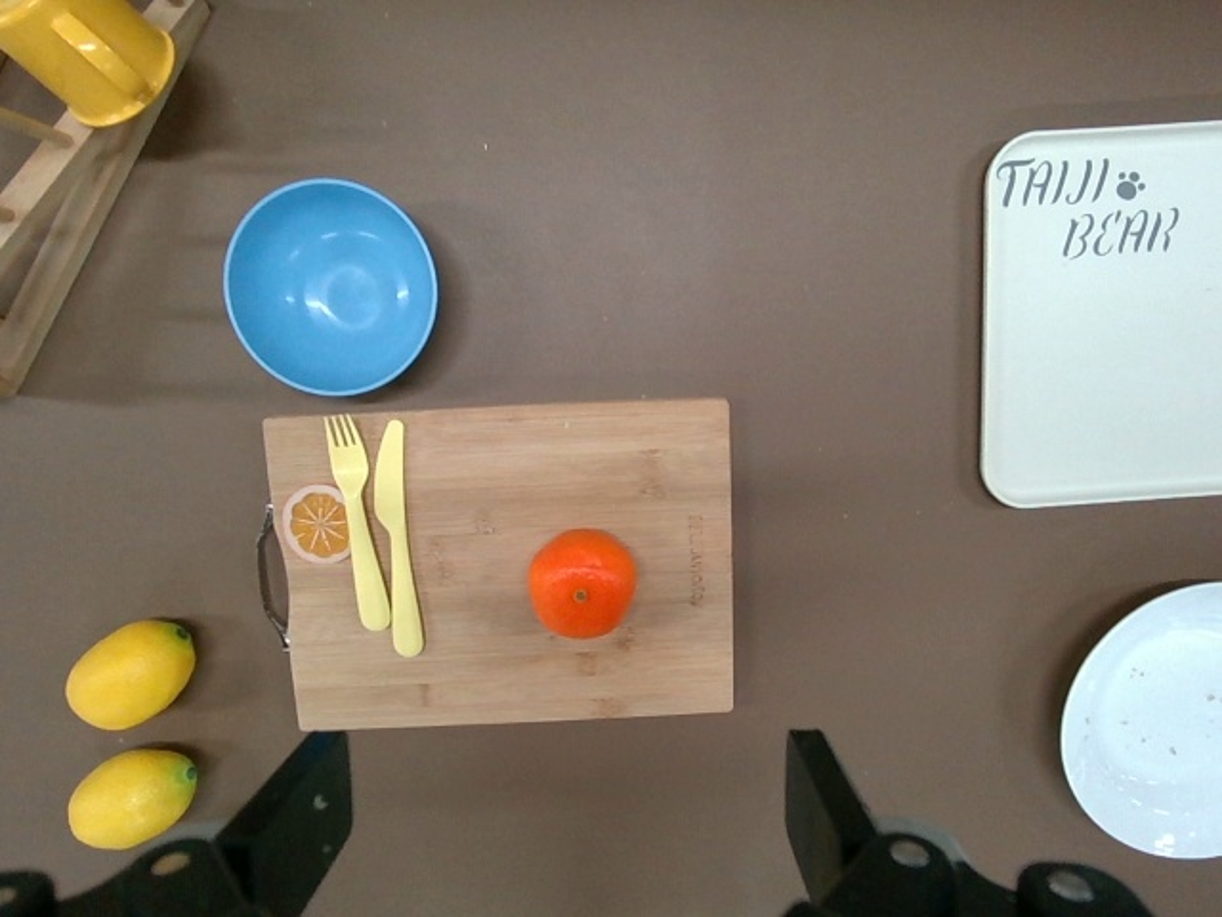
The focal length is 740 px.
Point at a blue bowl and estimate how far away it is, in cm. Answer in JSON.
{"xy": [329, 266], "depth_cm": 50.3}
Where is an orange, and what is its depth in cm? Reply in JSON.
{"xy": [583, 574], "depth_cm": 48.6}
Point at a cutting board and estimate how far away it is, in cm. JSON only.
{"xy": [503, 478], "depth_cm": 53.2}
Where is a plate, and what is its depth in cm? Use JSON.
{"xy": [1142, 707], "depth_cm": 58.3}
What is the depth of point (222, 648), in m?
0.56
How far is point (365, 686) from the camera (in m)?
0.55
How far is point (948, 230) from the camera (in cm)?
52.5
